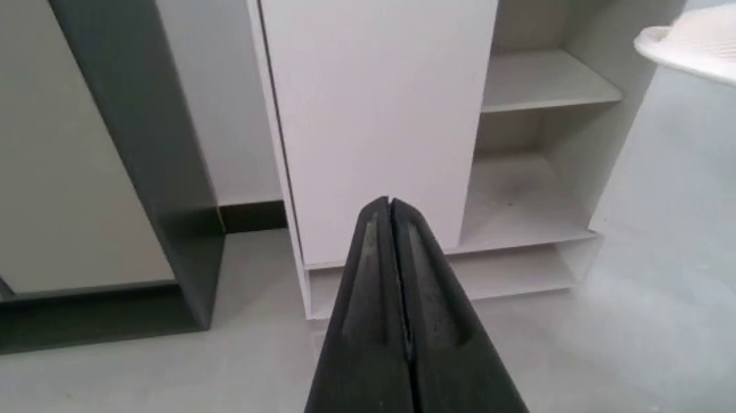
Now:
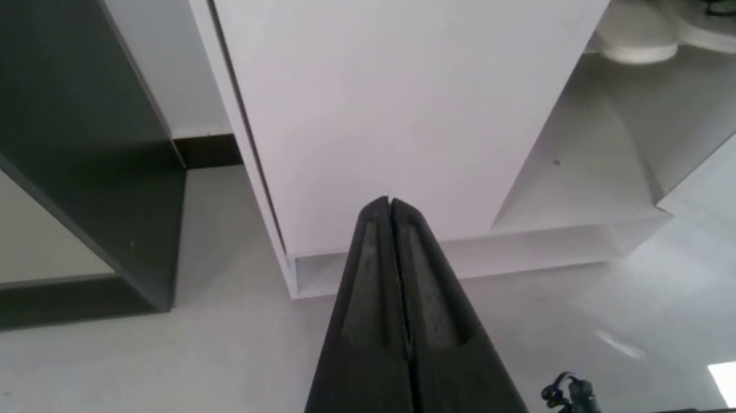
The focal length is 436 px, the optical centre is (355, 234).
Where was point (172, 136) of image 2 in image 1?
[218, 203]
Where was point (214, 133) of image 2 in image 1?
[250, 201]
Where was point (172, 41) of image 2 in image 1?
[227, 131]
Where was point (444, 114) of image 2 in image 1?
[405, 140]
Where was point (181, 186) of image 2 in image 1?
[220, 247]
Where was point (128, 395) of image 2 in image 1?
[168, 395]
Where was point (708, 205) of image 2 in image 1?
[620, 219]
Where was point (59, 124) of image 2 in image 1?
[158, 163]
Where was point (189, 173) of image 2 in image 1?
[227, 236]
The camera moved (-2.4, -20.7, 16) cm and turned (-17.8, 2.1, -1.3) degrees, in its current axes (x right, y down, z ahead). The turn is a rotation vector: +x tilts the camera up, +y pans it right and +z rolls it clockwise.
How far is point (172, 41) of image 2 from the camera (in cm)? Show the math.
In image 1: (227, 131)
Lens distortion: small
With the camera's turn undone = (227, 131) rotated by (17.8, -2.1, 1.3) degrees = (195, -35)
Shift in y = -35 - 41 = -76 px
Pixels from centre = -35 - 234 = -269 px
Depth = (focal length · move down - pixels from centre · move ahead) / shift = (436 · (-20.7) - (-269) · 16) / (-76) = (-9025.2 - (-4304)) / (-76) = -4721.2 / (-76) = 62.1 cm
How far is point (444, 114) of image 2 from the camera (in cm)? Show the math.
In image 1: (405, 140)
Lens distortion: small
With the camera's turn undone = (405, 140) rotated by (17.8, -2.1, 1.3) degrees = (398, -15)
Shift in y = -15 - 114 = -129 px
Pixels from centre = -15 - 234 = -249 px
Depth = (focal length · move down - pixels from centre · move ahead) / shift = (436 · (-20.7) - (-249) · 16) / (-129) = (-9025.2 - (-3984)) / (-129) = -5041.2 / (-129) = 39.1 cm
